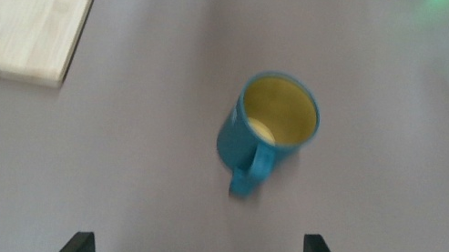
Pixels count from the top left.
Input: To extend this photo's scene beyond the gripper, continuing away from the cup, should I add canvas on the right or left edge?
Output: left
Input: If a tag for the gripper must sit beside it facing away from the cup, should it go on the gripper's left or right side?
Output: left
